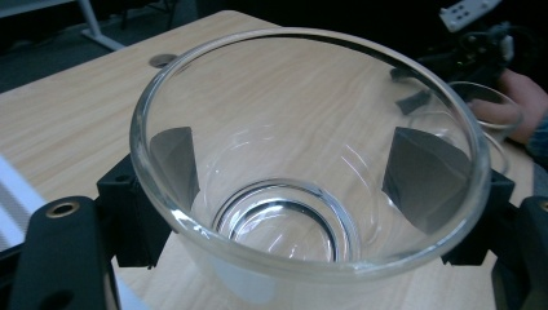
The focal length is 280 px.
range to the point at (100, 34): 1.79 m
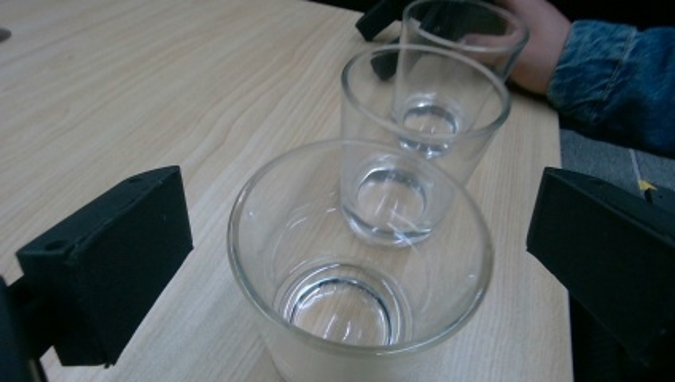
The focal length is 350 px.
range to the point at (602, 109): 0.27 m
